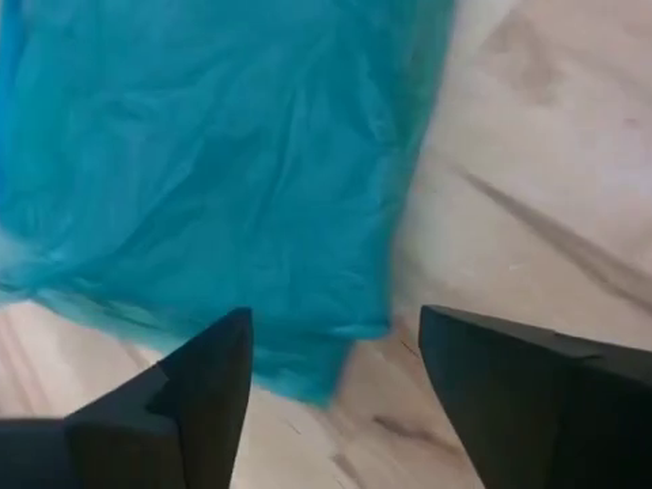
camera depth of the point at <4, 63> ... 21 cm
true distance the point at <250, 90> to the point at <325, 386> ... 12 cm
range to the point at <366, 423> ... 16 cm
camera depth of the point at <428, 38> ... 15 cm
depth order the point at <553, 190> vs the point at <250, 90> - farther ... the point at <250, 90>
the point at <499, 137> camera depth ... 15 cm
